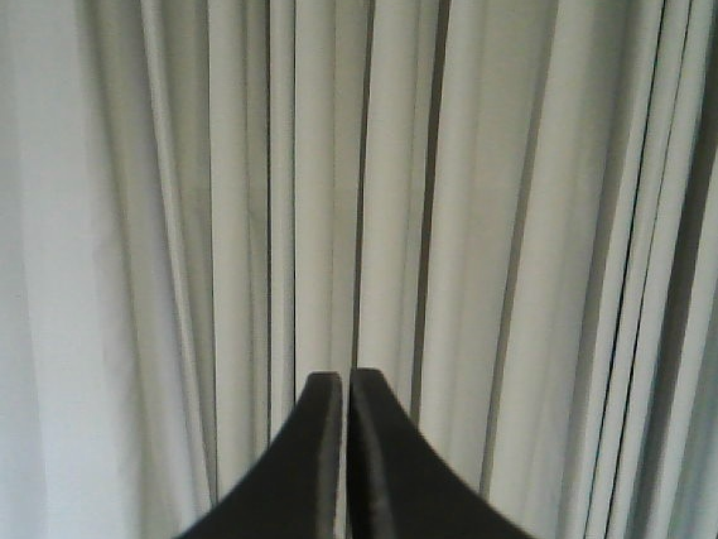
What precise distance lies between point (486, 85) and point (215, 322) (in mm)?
581

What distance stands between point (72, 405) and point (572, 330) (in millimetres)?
826

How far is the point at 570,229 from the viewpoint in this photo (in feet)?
3.400

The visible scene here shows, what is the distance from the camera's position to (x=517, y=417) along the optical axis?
1.095m

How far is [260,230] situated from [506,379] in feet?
1.606

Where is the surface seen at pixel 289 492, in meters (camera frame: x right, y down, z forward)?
(-0.008, 0.027, 0.075)

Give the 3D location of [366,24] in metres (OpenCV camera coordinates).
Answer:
(0.012, -0.377, 0.955)

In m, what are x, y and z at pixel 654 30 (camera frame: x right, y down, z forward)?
(0.433, -0.351, 0.926)

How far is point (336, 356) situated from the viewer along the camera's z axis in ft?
3.561

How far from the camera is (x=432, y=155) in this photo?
101.1 cm

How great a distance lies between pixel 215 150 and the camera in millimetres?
938

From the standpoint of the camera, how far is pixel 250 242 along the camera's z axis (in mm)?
1026

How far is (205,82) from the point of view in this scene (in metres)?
0.951

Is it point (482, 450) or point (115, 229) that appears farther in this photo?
point (482, 450)

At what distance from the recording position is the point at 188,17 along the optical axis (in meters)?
0.918

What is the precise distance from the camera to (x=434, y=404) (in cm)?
108.6

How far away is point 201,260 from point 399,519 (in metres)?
0.998

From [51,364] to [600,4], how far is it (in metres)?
0.991

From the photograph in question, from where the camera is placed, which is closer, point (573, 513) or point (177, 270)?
point (177, 270)

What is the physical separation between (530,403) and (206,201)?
647 mm

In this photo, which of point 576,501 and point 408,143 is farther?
point 576,501
